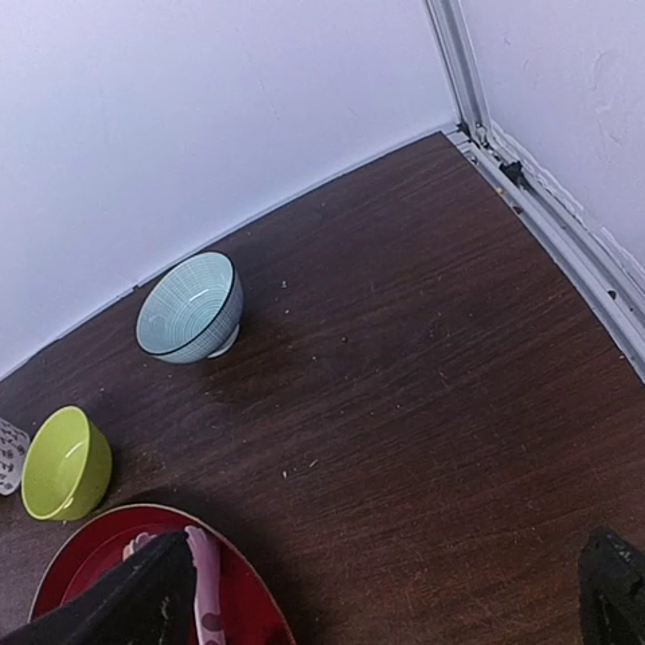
(1) How far would the fingers have to move in a straight line to touch the red plate at (253, 618)? Reply in plain English.
Solution: Distance from the fingertips to the red plate at (253, 618): 23.0 cm.
